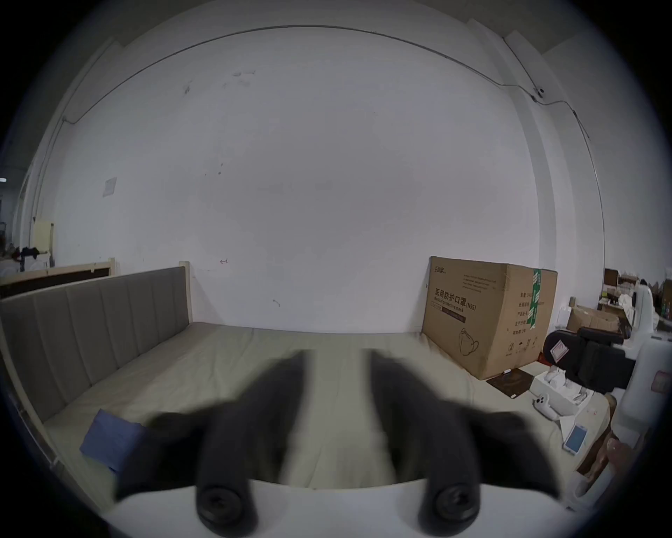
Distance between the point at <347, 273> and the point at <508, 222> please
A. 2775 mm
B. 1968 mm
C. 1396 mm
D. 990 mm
C. 1396 mm

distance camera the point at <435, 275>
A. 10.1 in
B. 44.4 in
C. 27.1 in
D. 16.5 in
B. 44.4 in

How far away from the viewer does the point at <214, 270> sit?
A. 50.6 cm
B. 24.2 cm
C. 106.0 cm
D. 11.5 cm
C. 106.0 cm

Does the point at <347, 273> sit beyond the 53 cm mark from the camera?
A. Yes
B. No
A. Yes

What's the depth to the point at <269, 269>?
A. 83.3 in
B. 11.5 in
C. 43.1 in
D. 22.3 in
C. 43.1 in

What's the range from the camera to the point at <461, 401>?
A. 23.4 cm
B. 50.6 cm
B. 50.6 cm

